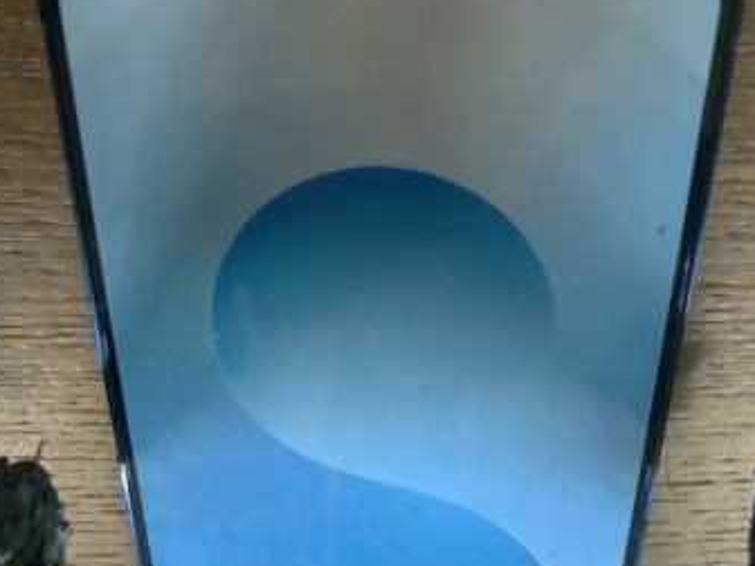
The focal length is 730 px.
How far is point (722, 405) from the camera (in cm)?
10.8
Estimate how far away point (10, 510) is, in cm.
8.7
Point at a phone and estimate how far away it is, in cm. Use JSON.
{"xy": [389, 93], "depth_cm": 8.3}
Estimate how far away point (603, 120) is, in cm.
8.4
